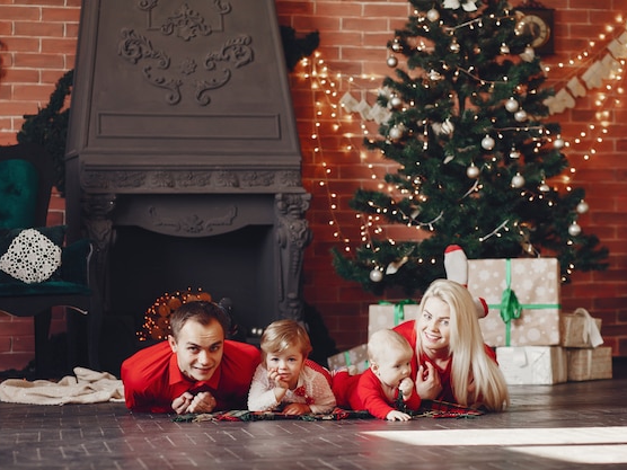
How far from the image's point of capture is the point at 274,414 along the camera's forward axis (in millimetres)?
3736

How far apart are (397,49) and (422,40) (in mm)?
839

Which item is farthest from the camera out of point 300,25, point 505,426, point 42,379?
point 300,25

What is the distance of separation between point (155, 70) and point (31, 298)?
4.98 feet

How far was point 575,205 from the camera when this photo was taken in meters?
5.64

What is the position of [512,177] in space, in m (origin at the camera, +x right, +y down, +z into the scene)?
(1.04, -0.30, 5.47)

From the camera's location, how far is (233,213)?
5.57 meters

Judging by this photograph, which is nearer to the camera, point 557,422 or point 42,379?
point 557,422

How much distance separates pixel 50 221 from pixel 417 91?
2.20 metres

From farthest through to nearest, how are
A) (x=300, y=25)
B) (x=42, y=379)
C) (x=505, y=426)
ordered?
(x=300, y=25) → (x=42, y=379) → (x=505, y=426)

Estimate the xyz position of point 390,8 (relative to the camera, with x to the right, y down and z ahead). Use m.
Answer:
(0.47, -1.39, 6.43)

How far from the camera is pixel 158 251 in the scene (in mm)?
5963

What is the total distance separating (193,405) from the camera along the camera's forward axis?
3.79m

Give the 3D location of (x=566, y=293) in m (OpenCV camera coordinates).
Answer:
(1.59, 0.37, 6.60)

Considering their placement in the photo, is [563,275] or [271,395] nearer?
[271,395]

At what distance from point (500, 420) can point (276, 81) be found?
8.83 ft

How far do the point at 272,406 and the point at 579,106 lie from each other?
12.2 feet

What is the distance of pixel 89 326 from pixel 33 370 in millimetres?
1065

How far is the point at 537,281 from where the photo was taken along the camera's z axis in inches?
207

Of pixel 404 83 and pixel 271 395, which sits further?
pixel 404 83

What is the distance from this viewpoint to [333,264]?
5.70 metres

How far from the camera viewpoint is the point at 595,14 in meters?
6.67

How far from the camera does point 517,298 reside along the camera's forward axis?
17.3 ft
